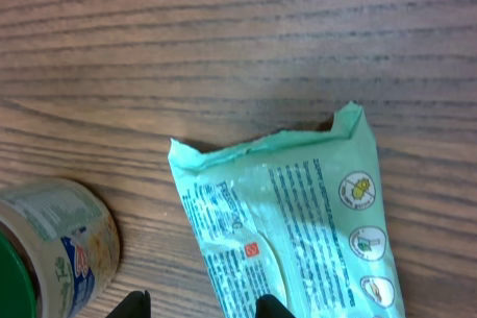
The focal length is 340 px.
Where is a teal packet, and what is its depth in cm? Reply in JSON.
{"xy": [281, 193], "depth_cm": 12.2}
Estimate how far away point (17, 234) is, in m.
0.12
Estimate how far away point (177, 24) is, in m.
0.15
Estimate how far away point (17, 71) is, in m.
0.17
